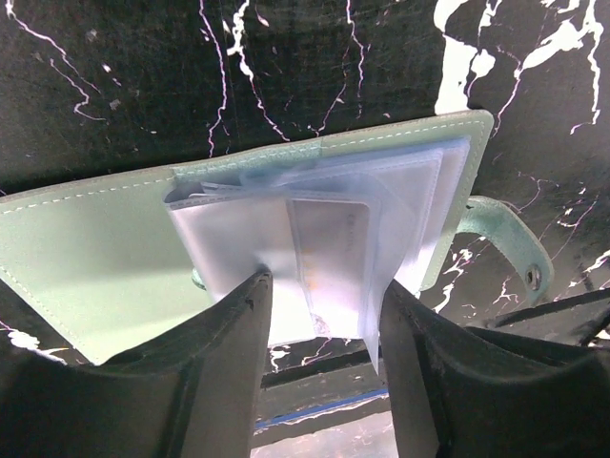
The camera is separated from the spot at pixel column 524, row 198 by 173 millimetres.
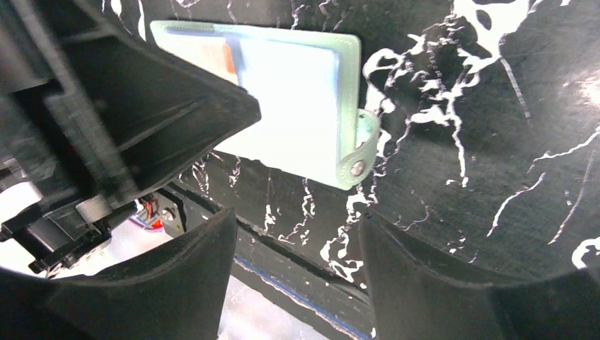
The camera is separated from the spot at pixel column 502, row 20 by 125 millimetres.
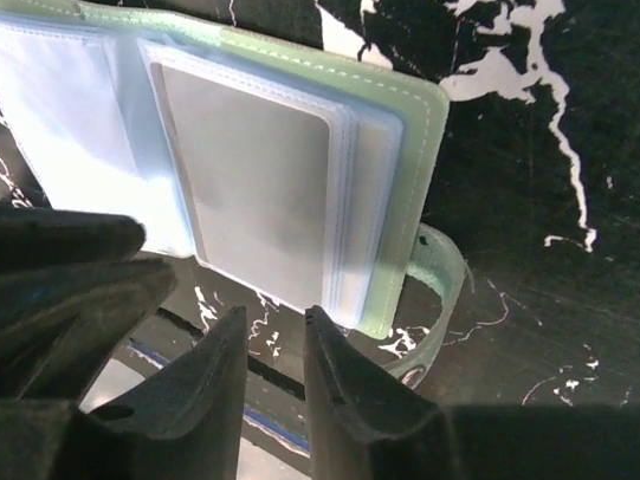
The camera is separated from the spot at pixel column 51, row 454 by 34 millimetres.
